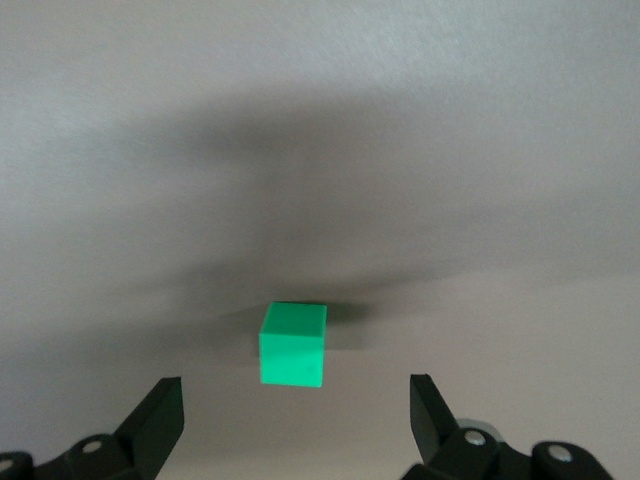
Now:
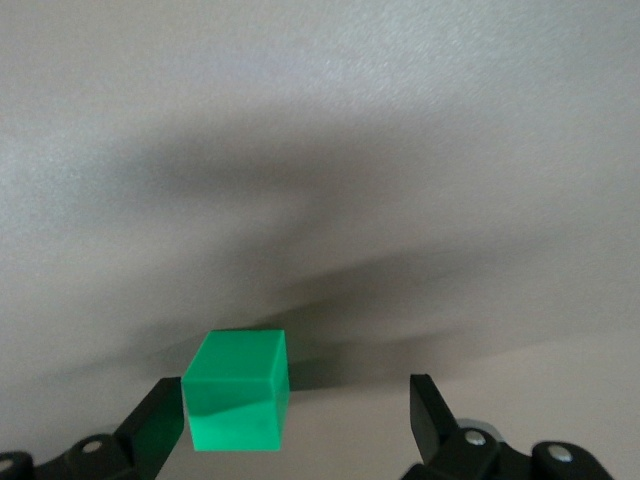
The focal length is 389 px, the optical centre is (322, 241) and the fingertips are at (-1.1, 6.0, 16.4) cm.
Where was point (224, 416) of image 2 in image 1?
[284, 360]
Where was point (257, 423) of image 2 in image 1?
[306, 367]
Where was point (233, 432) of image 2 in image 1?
[289, 372]
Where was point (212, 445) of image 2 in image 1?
[273, 379]
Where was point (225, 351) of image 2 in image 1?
[287, 316]
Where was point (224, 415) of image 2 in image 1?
[284, 360]
